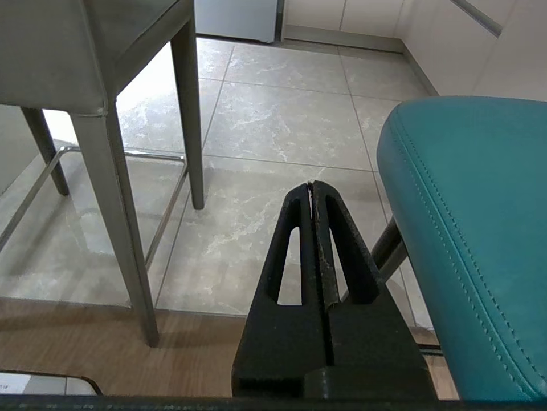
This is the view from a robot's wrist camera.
Give me the range from the camera to pixel (238, 39). Round it.

Somewhere near 2.1 m.

How far off is pixel (389, 57) from whoever took this picture? Round it.

It's about 2.2 m away.

dist pixel (186, 311) to pixel (44, 267)? Round it.

Just about 0.4 m.

Tell me how far into the scene pixel (186, 311) sits, measured from the camera. Round it.

It's about 0.8 m away.

Is pixel (319, 51) farther from the camera than pixel (44, 267), or is it the other way around?

Pixel (319, 51) sits farther back.

How far does the camera sit from pixel (361, 185)? Round it.

I'd say 1.3 m.

